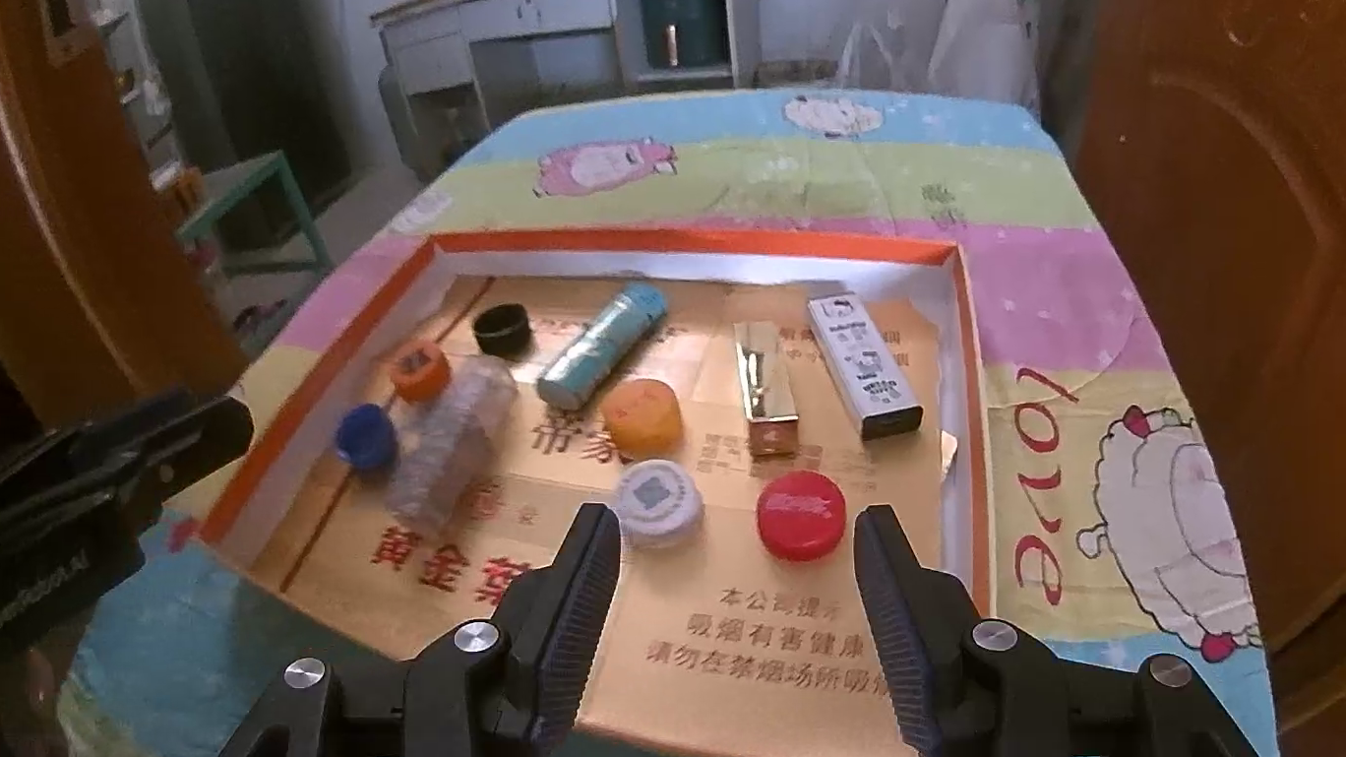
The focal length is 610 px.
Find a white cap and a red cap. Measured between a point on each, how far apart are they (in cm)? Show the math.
White cap: pixel (656, 497), depth ≈ 19.9 cm
Red cap: pixel (799, 506), depth ≈ 19.3 cm
Offset across the image ≈ 4.7 cm
Depth offset = 19.9 - 19.3 = 0.6 cm
Total distance = sqrt(offset across the image^2 + depth offset^2) = sqrt(4.7^2 + 0.6^2) = 4.7 cm
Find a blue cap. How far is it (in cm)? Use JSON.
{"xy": [367, 440], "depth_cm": 23.1}
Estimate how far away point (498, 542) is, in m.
0.205
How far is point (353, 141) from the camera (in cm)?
235.7
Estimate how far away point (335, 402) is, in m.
0.259
